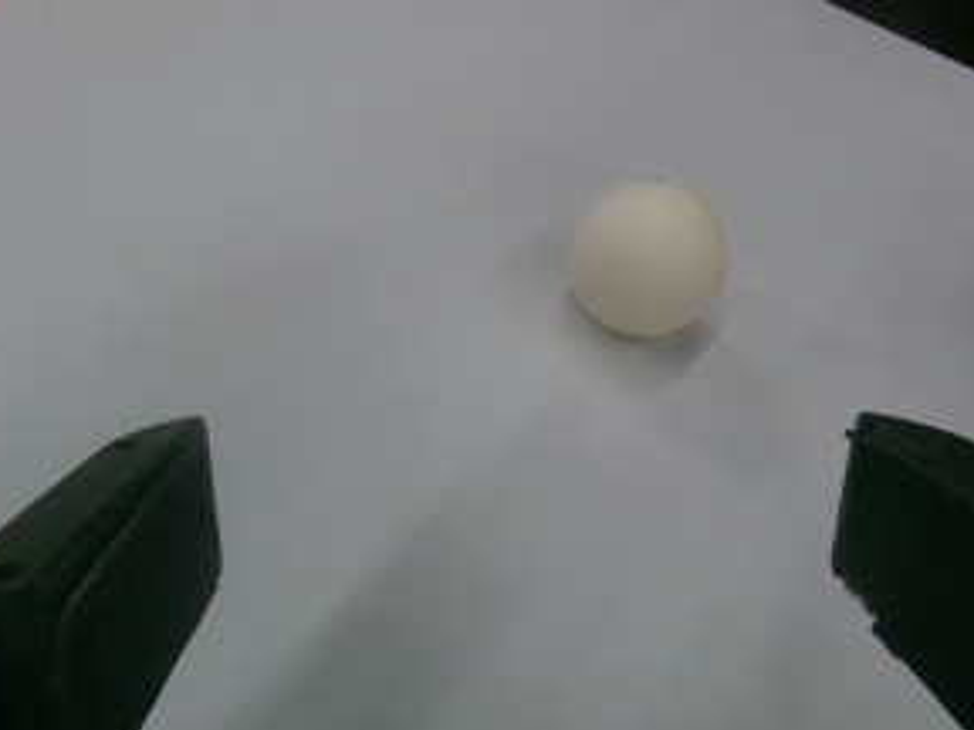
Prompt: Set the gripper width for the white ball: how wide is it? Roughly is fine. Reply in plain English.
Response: My estimate is 4 cm.

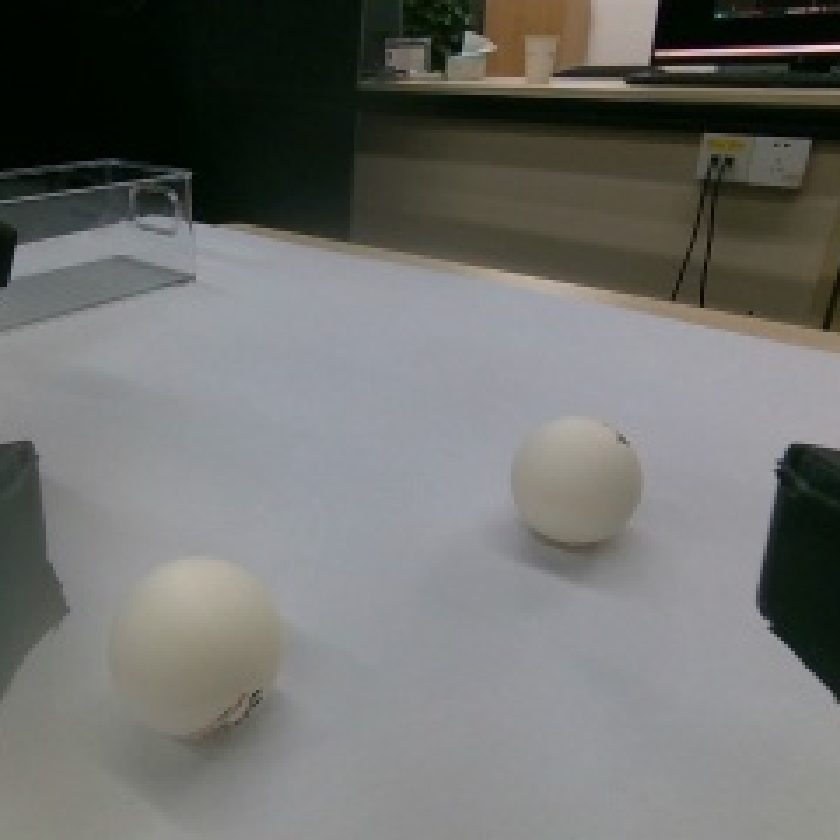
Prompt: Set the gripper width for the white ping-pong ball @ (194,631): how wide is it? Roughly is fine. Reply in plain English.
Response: My estimate is 4 cm.

